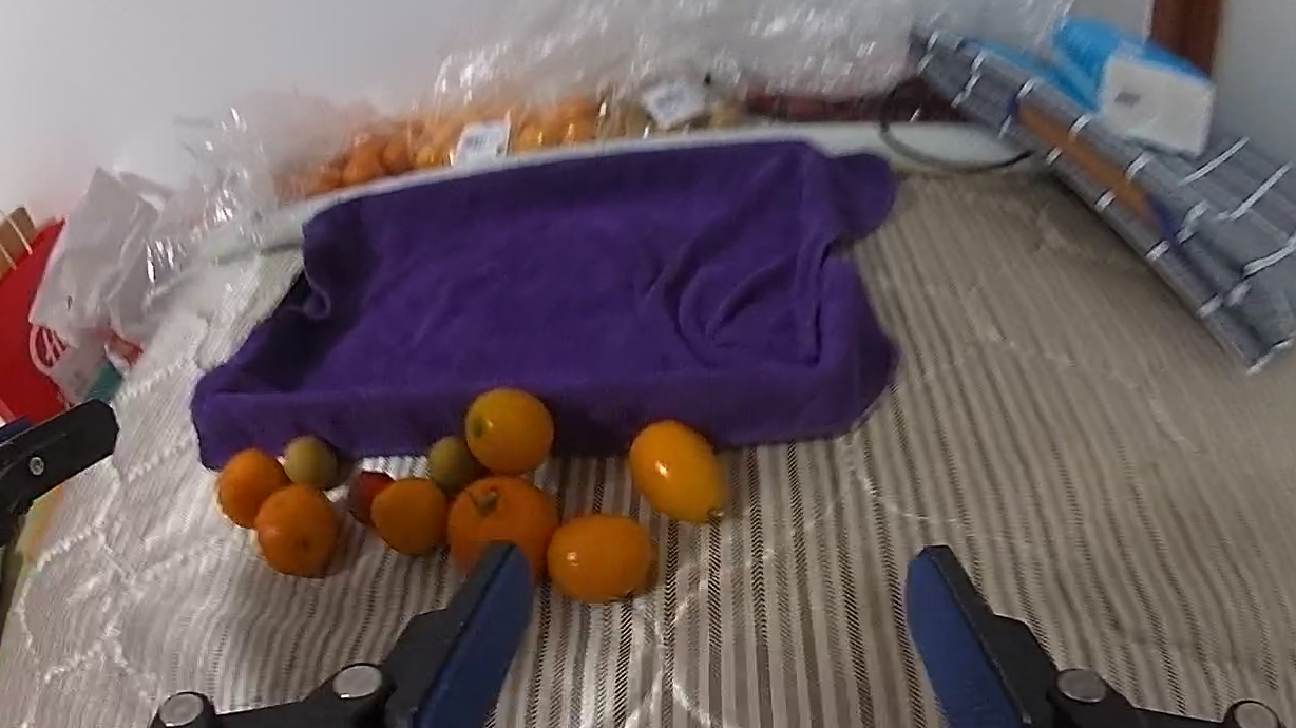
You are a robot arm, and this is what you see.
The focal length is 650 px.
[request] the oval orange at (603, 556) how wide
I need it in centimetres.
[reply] approximately 3.9 centimetres
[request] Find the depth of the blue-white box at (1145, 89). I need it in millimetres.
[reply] approximately 331 millimetres
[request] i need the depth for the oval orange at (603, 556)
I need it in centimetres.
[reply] approximately 21.3 centimetres
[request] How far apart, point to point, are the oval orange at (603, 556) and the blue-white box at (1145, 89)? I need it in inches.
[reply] approximately 16.9 inches
